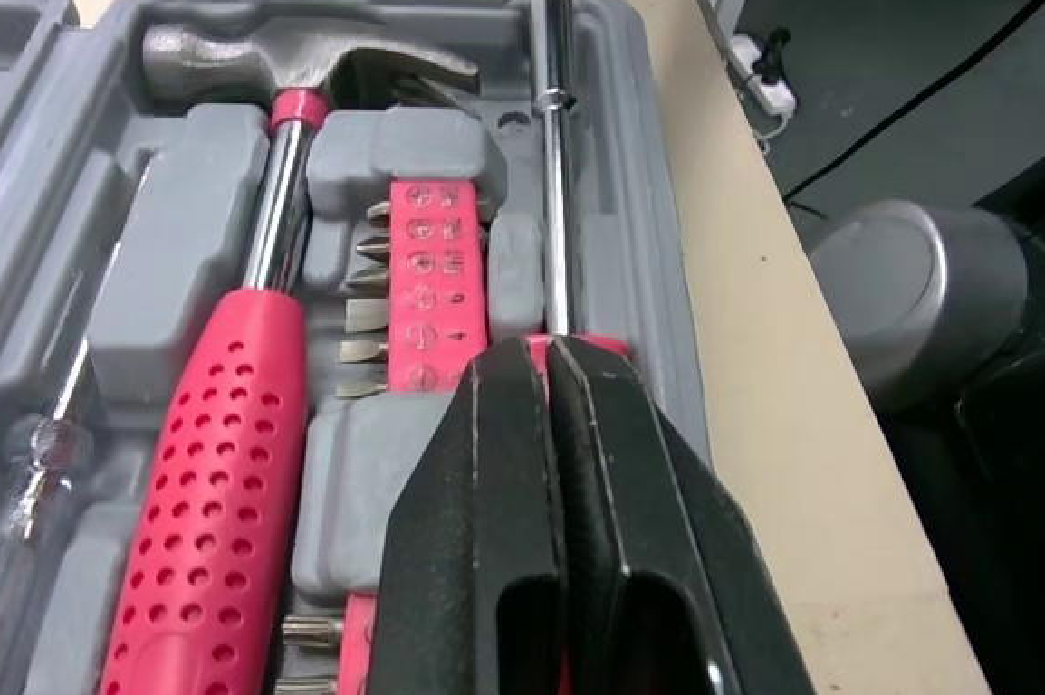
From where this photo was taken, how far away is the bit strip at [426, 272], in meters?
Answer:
Its depth is about 0.120 meters.
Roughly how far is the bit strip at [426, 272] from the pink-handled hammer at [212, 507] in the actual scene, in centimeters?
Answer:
About 5.0 centimeters apart.
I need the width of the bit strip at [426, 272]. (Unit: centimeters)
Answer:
Roughly 1.6 centimeters.
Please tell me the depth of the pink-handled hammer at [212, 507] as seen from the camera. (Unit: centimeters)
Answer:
The depth is 9.9 centimeters.
